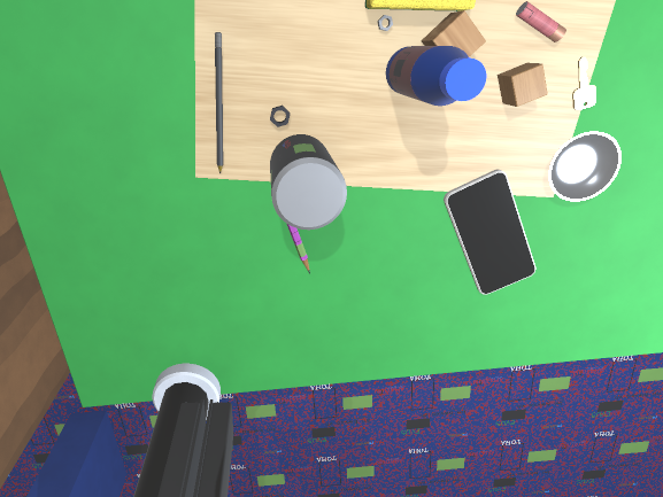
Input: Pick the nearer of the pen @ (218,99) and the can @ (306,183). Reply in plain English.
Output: That would be the can.
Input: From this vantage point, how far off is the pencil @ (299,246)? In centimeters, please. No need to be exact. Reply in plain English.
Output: It's about 54cm away.
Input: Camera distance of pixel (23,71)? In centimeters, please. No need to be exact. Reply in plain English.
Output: I'd say 43cm.
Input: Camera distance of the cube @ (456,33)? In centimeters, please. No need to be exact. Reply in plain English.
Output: 45cm or so.
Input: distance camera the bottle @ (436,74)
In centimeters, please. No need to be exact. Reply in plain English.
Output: 37cm.
